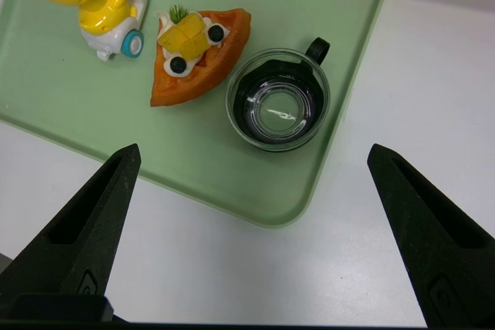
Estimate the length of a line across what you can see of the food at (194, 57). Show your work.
Physical size ≈ 6.9 cm
Edges: (156, 54), (236, 61)
Apparent size = sqrt((236 - 156)^2 + (61 - 54)^2) = 80 px
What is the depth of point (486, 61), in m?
0.237
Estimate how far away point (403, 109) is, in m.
0.248
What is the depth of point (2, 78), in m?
0.339
